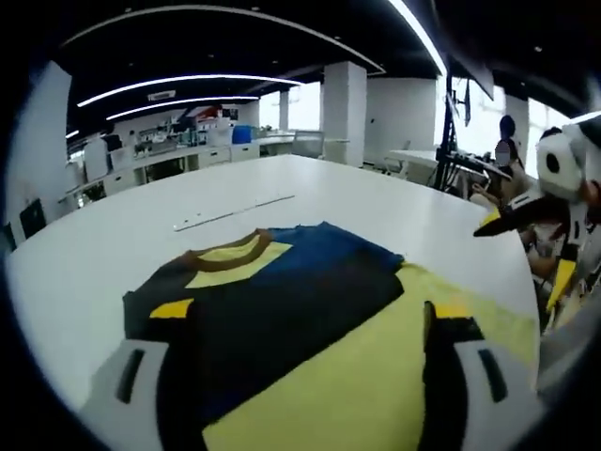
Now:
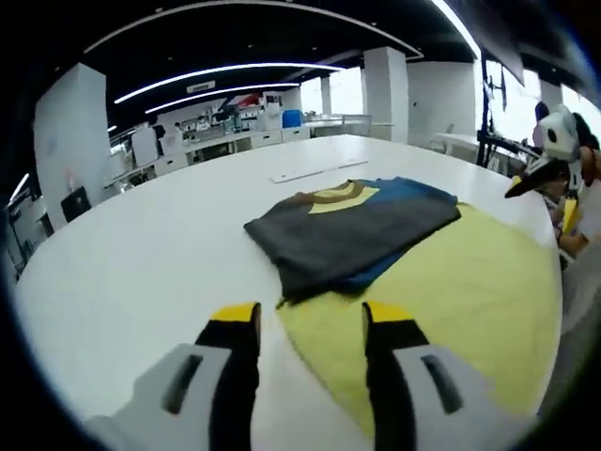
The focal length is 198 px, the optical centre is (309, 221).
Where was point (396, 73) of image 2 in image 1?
[356, 89]
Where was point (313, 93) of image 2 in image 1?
[270, 107]
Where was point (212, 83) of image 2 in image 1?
[173, 92]
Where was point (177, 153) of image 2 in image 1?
[126, 169]
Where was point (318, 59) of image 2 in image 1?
[278, 73]
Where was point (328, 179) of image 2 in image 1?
[233, 227]
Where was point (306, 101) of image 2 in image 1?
[264, 115]
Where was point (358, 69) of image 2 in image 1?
[317, 83]
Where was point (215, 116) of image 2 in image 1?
[173, 128]
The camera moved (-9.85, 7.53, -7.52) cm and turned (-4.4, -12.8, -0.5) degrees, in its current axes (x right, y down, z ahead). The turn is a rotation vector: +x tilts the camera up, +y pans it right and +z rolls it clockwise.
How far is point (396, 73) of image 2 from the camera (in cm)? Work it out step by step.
In image 1: (356, 89)
Lens distortion: too large to triangulate
Depth by eye ≈ 300.4 cm
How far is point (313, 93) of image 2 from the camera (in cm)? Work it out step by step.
In image 1: (270, 107)
Lens distortion: too large to triangulate
Depth by eye ≈ 557.9 cm
